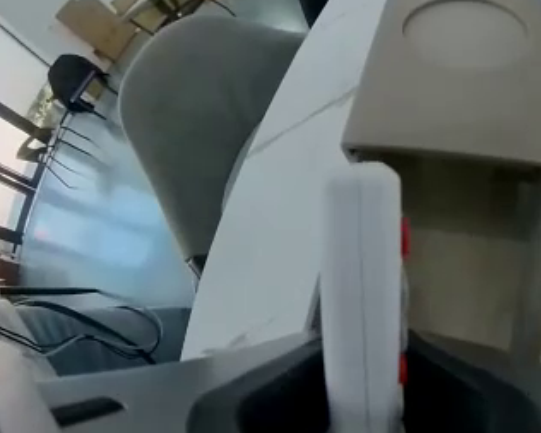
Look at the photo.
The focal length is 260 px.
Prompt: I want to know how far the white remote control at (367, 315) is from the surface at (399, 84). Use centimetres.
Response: 11.7 centimeters

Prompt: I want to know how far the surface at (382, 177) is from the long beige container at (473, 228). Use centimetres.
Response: 10.9 centimeters

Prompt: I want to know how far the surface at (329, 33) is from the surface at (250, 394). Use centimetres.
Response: 33.6 centimeters

